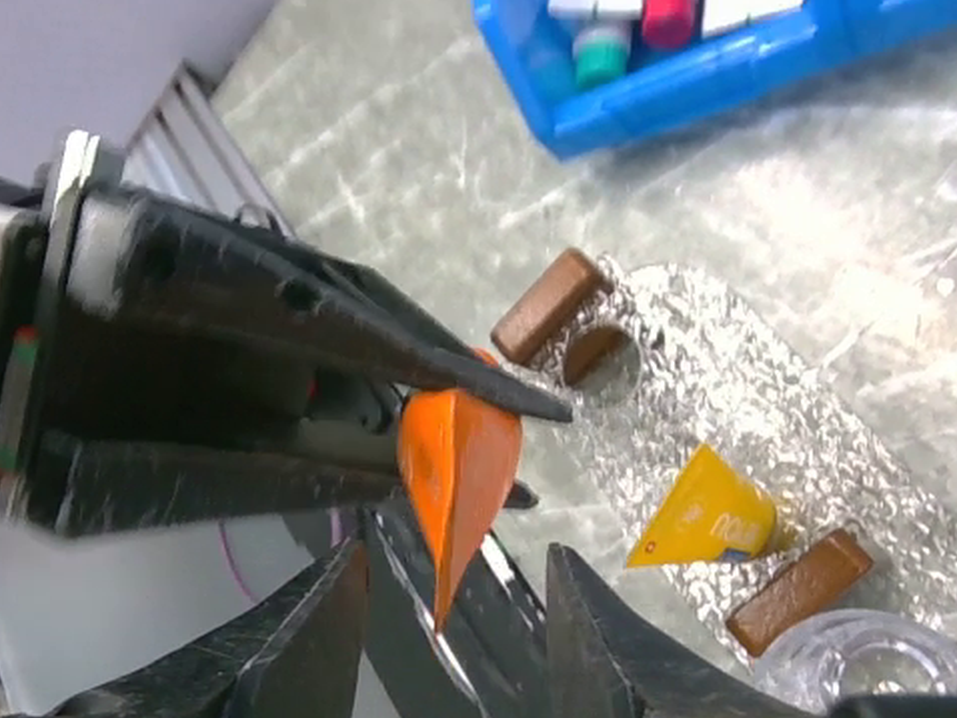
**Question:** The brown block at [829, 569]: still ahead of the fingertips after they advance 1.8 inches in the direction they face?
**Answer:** Yes

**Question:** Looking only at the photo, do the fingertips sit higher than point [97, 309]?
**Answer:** No

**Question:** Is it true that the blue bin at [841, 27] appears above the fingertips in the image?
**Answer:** Yes

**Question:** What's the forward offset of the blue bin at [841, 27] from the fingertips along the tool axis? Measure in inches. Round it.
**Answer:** 11 inches

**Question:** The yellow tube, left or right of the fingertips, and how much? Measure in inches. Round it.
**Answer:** 3 inches to the right

